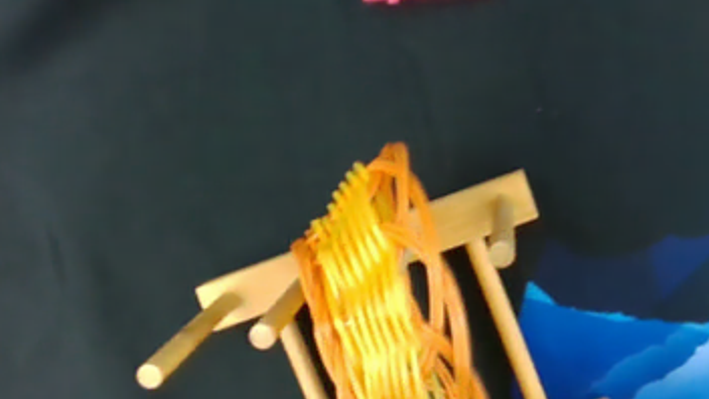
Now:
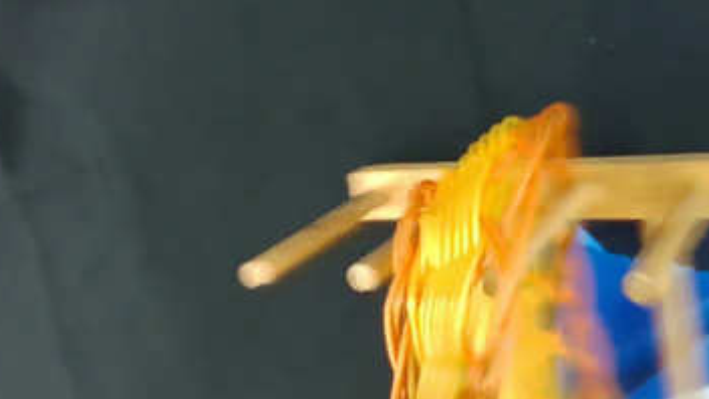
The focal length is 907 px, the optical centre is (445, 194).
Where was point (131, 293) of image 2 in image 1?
[85, 375]
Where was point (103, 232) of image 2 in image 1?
[57, 314]
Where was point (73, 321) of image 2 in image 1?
out of view
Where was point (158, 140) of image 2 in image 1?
[118, 218]
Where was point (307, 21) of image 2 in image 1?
[270, 99]
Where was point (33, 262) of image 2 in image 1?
out of view
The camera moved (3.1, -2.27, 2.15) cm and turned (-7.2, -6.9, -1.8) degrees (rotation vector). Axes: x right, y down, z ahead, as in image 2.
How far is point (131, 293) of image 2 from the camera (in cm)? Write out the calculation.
Same point in image 1: (85, 375)
Lens distortion: small
Without the rotation = (85, 375) rotated by (7.2, 6.9, 1.8) degrees = (207, 245)
Shift in x = 207 - 131 = 76 px
Pixels from centre = 207 - 445 = -238 px
Depth = (focal length * move right - pixels from centre * move ahead) / shift = (907 * 3.1 - (-238) * 2.15) / 76 = (2811.7 - (-511.7)) / 76 = 3323.4 / 76 = 43.7 cm
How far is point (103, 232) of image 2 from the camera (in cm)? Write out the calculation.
Same point in image 1: (57, 314)
Lens distortion: small
Without the rotation = (57, 314) rotated by (7.2, 6.9, 1.8) degrees = (181, 187)
Shift in x = 181 - 103 = 78 px
Pixels from centre = 181 - 445 = -264 px
Depth = (focal length * move right - pixels from centre * move ahead) / shift = (907 * 3.1 - (-264) * 2.15) / 78 = (2811.7 - (-567.6)) / 78 = 3379.3 / 78 = 43.3 cm
